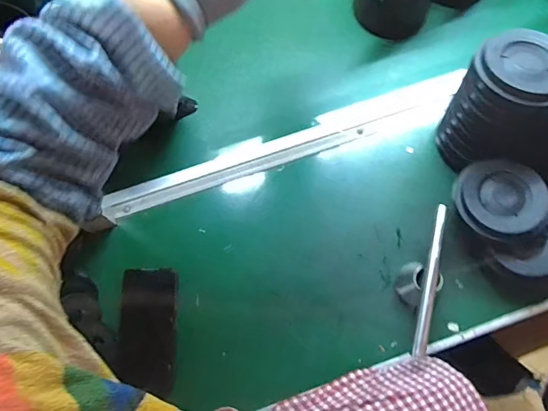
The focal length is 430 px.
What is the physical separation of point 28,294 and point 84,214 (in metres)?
0.104

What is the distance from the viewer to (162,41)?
0.326 meters

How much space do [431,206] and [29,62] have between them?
53.2cm

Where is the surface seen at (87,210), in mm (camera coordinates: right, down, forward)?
(-151, 4, 354)

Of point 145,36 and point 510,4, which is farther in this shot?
point 510,4

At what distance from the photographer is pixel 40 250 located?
0.952ft

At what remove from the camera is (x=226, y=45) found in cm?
69.6

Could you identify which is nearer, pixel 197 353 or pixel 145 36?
pixel 145 36

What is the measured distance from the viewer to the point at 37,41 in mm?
310

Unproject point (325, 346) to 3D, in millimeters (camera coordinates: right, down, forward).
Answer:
(71, 195, 583)

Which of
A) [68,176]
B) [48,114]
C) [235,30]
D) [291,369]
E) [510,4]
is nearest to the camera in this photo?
[48,114]

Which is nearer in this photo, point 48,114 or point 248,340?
point 48,114

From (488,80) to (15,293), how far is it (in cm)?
56.5

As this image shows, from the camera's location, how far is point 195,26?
341 millimetres

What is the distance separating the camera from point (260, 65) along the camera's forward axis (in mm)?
711

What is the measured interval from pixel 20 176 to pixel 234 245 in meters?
0.361

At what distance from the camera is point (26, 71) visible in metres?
0.291

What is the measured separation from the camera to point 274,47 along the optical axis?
0.705 m

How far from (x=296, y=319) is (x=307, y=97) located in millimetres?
370

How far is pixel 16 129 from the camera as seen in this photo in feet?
0.966

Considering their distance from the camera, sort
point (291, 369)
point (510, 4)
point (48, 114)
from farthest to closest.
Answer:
point (510, 4), point (291, 369), point (48, 114)

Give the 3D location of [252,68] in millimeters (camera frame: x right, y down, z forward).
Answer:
(-34, -222, 711)

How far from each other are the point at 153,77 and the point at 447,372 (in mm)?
471
